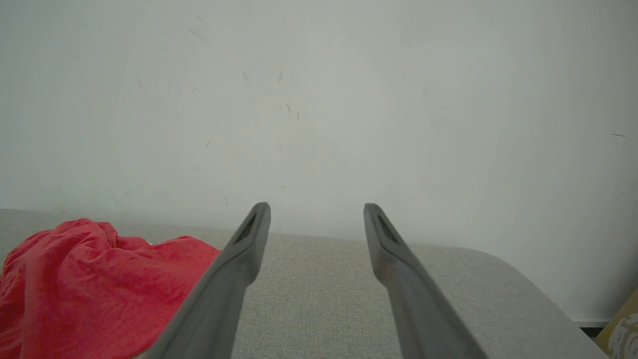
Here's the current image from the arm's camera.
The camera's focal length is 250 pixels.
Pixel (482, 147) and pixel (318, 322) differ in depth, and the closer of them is pixel (318, 322).
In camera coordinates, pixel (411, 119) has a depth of 18.4 in.
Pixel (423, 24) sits 16.1 in from the camera.
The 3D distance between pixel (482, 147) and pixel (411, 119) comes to 6.2 in.
